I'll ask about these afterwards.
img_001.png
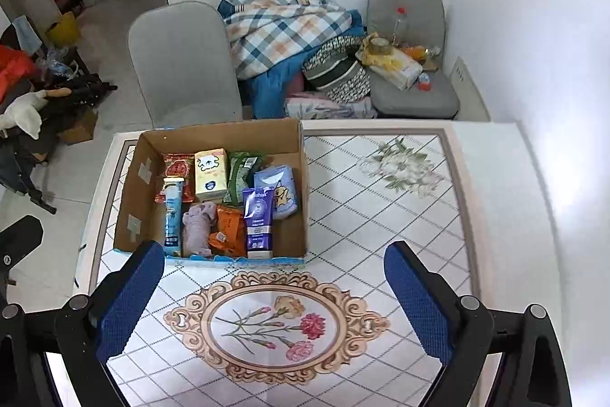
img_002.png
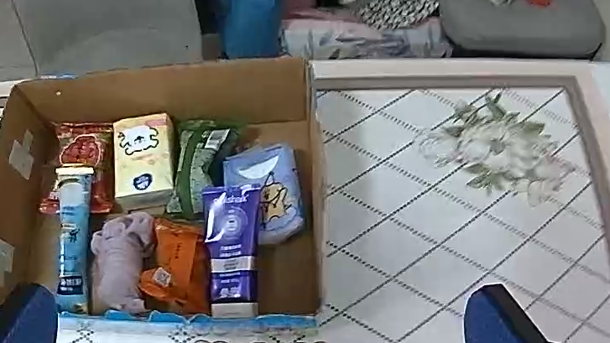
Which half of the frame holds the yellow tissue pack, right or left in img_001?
Left
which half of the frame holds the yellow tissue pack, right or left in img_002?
Left
